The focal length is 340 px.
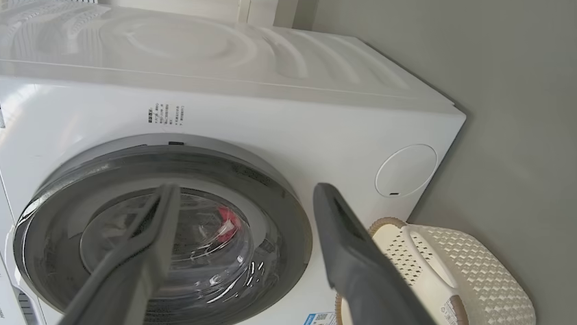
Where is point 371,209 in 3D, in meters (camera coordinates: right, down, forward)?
(0.149, 0.086, 0.649)

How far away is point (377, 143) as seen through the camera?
0.56 meters

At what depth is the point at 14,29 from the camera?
476mm

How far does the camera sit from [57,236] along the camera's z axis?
460 mm

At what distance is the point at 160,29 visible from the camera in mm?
631

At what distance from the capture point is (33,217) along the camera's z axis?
40.7 centimetres

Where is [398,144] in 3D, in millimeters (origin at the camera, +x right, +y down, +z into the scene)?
(173, -29, 575)

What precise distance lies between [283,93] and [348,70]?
213mm

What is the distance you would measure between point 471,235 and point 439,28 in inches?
14.98

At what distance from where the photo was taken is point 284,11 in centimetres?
130.2

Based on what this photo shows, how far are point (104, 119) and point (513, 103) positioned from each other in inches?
22.96

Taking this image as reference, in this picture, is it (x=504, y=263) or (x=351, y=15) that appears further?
(x=351, y=15)

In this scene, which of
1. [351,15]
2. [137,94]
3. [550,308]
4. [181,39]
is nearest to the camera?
[137,94]

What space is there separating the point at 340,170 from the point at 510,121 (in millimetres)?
254

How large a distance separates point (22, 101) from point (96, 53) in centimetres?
13.0

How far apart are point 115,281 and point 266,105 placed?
0.41 m

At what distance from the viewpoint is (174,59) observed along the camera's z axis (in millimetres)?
507

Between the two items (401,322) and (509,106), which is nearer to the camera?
(401,322)

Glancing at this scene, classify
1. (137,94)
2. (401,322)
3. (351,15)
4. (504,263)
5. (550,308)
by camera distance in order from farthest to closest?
1. (351,15)
2. (504,263)
3. (550,308)
4. (137,94)
5. (401,322)

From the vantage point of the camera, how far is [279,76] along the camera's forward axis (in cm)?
54.4

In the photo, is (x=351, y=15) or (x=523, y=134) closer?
(x=523, y=134)

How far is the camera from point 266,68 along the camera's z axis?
562mm

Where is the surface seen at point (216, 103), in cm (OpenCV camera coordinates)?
(-9.8, -8.1, 44.8)
